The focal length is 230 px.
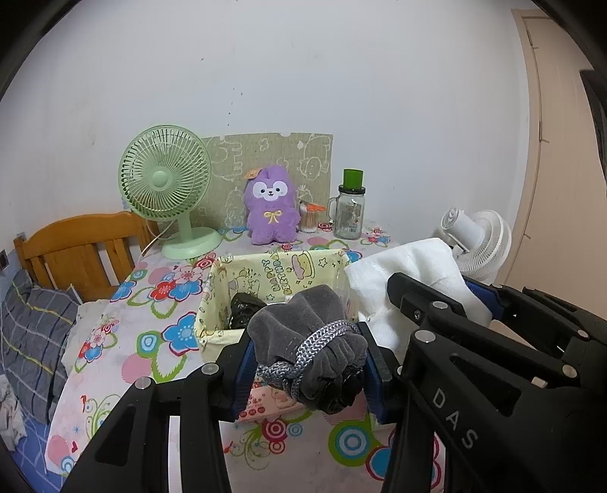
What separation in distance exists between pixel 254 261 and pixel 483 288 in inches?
11.37

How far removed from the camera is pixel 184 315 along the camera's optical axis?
13.89 inches

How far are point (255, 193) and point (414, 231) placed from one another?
23.57 inches

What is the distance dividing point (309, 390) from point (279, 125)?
666 mm

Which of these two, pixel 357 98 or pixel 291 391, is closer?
pixel 291 391

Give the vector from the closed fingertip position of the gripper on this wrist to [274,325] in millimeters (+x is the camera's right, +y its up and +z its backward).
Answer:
(-13, 10, 37)

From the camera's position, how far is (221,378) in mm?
71

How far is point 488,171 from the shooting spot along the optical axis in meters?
0.736

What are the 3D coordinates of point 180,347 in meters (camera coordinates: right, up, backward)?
(-0.185, -0.121, -0.293)

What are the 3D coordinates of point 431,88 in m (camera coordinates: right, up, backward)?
(0.434, 0.612, -0.546)

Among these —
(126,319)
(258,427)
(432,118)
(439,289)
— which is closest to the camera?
(439,289)

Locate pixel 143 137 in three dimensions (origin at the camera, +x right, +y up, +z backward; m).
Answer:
(-0.326, 0.256, -0.331)

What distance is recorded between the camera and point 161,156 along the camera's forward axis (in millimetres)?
363

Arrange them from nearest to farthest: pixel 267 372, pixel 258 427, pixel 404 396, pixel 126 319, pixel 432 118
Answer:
pixel 404 396
pixel 267 372
pixel 258 427
pixel 126 319
pixel 432 118

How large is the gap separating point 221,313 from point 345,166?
1.878 feet

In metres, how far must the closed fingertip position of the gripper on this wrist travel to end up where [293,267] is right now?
0.220

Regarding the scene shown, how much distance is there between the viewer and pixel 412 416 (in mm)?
50

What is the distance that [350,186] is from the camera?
0.564m

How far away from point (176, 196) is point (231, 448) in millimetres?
453

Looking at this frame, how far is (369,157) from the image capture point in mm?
659

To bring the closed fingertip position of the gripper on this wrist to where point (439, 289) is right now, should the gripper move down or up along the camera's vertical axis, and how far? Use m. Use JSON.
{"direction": "up", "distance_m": 0.022}

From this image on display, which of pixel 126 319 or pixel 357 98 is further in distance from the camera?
pixel 357 98

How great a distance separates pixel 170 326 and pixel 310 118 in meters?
0.623

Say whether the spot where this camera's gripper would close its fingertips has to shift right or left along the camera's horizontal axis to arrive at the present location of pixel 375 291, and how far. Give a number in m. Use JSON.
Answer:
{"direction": "right", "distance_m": 0.040}

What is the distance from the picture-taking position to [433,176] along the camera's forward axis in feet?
2.361

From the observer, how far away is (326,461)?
172 millimetres

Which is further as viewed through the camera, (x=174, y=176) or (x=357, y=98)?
(x=357, y=98)
